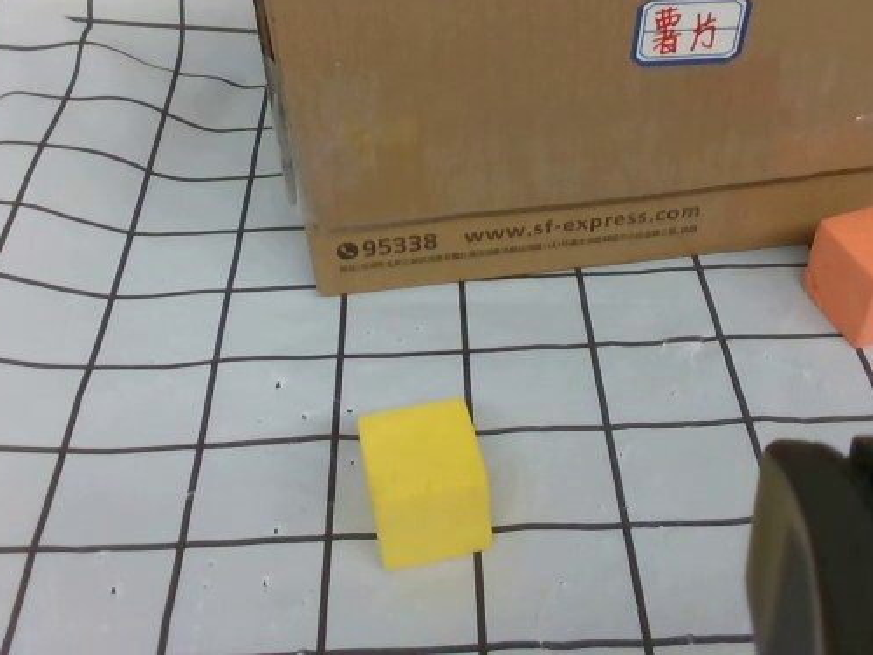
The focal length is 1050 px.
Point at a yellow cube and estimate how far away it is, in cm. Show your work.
Pixel: (425, 481)
Endpoints: (414, 405), (442, 560)
Size in the image = sqrt((442 - 414)^2 + (560 - 405)^2) = 158 px
True size ≈ 5.0 cm
Distance = focal length * true size / size in the image = 1050 * 5.0 / 158 = 33.2 cm
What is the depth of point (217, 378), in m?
0.41
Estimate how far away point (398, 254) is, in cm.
42.2
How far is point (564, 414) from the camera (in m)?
0.38
